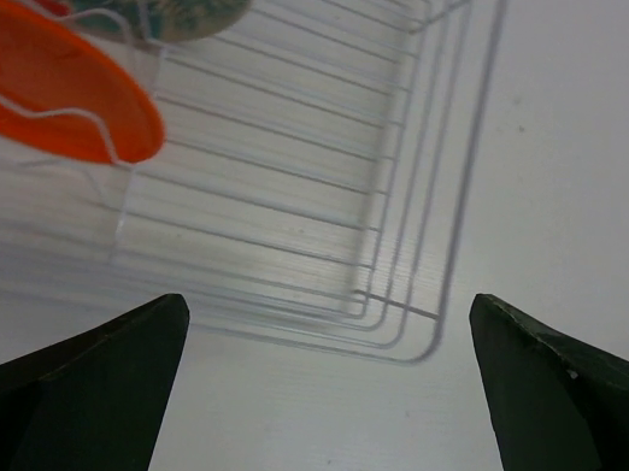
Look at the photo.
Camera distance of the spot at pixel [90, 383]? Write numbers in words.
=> Ten centimetres.
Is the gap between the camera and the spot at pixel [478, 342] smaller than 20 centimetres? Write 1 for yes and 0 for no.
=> 1
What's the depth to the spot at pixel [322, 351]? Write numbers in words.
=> Thirty-nine centimetres.
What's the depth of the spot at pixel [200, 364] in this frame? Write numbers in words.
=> Thirty-seven centimetres.
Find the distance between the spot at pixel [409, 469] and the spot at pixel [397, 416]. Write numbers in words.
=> Five centimetres.
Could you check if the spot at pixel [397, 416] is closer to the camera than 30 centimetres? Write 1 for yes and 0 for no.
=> 0
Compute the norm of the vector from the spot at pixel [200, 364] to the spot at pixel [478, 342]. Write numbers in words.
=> Twenty-seven centimetres.
